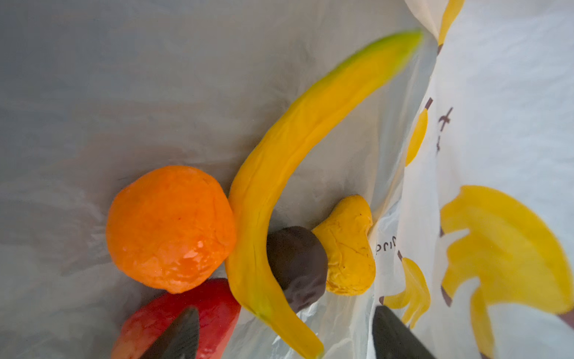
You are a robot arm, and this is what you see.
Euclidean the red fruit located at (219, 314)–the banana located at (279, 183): 7.6 cm
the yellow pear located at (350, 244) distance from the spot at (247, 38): 15.3 cm
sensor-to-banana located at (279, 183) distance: 14.5 cm
